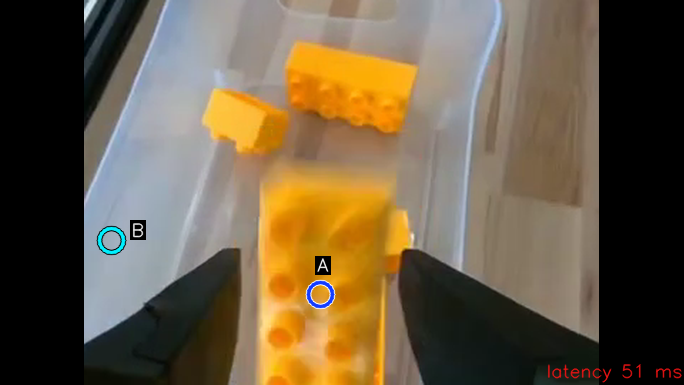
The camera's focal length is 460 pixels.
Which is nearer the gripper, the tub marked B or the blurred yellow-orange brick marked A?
blurred yellow-orange brick

